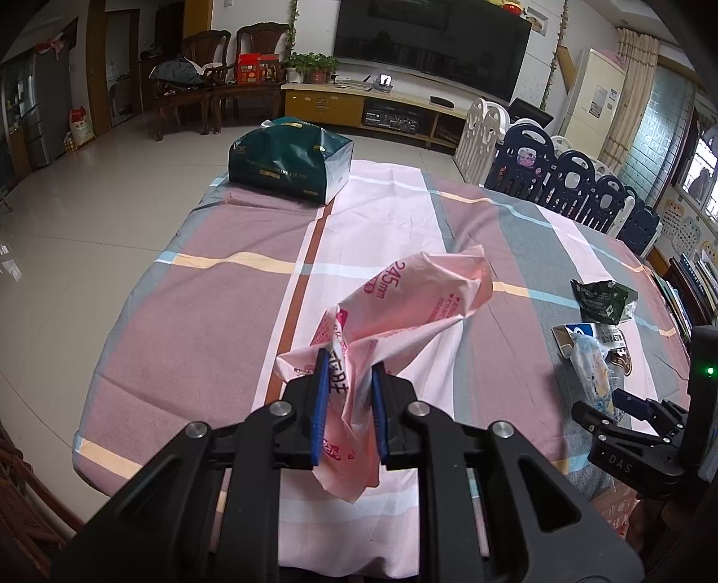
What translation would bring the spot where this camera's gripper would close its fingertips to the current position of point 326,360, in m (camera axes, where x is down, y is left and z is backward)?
(-0.008, 0.008, 0.031)

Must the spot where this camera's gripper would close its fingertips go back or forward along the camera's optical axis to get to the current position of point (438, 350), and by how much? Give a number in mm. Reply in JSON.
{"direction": "forward", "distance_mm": 83}

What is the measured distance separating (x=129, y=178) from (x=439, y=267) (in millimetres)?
2177

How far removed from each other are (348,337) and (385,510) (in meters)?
0.109

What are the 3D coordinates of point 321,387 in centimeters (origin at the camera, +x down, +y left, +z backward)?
(3.1, 0.8, -8.3)

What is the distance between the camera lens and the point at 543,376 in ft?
0.671

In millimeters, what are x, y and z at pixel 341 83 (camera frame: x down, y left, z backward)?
(-1621, 49, -1745)

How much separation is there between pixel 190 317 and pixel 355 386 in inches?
6.70

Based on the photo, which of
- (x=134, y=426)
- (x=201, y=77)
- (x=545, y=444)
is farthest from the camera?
(x=201, y=77)

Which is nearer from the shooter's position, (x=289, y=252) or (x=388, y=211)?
(x=289, y=252)

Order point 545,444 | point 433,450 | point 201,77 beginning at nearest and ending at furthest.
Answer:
point 433,450 → point 545,444 → point 201,77

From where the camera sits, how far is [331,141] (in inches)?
12.37

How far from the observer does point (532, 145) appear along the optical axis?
3.586 feet

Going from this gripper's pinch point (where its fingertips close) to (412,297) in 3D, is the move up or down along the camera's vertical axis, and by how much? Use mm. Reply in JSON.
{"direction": "up", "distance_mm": 31}

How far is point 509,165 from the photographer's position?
122.8 centimetres

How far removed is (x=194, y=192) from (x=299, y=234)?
1.352 metres

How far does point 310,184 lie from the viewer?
32.0 cm

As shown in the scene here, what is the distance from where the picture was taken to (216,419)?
0.155m

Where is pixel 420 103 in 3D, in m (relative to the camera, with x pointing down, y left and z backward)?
(-1.434, -0.570, -1.746)

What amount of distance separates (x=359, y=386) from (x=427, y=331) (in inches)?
1.30

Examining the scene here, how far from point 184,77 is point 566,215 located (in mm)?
3158

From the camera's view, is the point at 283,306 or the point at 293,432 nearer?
the point at 293,432

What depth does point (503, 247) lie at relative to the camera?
0.336 metres

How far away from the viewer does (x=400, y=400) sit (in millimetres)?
78

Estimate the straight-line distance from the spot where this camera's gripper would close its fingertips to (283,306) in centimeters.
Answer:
11.2

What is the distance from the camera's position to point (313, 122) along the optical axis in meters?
1.987

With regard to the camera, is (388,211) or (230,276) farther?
(388,211)
